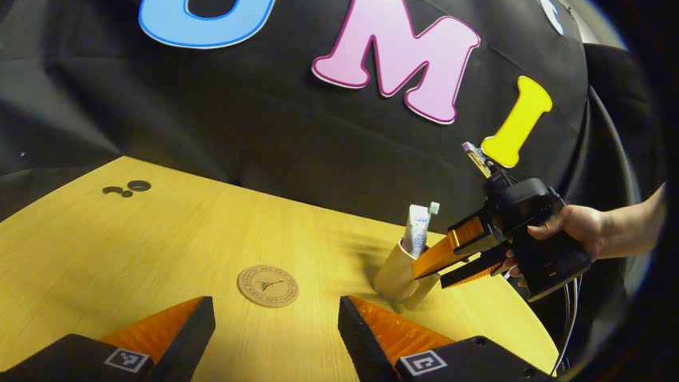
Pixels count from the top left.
Question: Work out how far the surface at (452,70) is from the camera's viewpoint.
Answer: 0.511 meters

Question: whats closer to the camera the surface at (449,180) or the surface at (114,172)
Answer: The surface at (114,172)

Question: Farther one, the surface at (174,357) or the surface at (319,167)?
Answer: The surface at (319,167)

